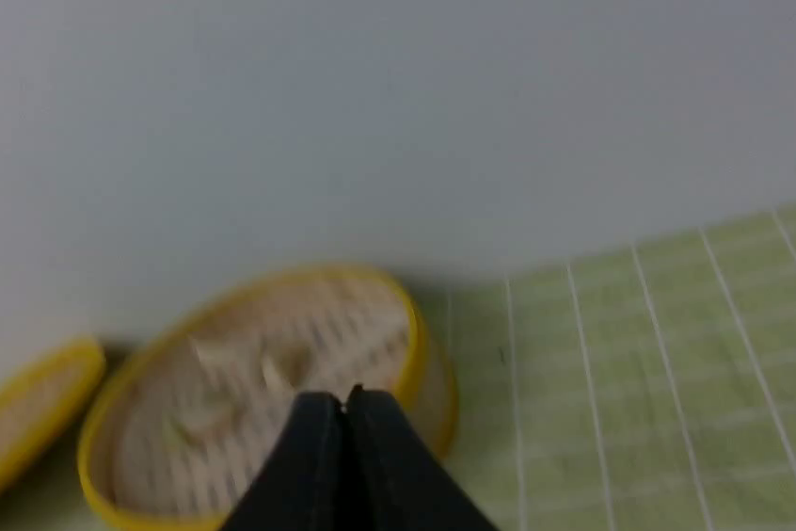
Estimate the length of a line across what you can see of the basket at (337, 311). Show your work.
True span ~ 25.3 cm
Opposite edges: (80, 474), (428, 337)
Span in the image = sqrt((428 - 80)**2 + (474 - 337)**2) = 374 px
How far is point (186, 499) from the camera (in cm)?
58.5
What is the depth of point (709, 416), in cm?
49.9
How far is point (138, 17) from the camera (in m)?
0.608
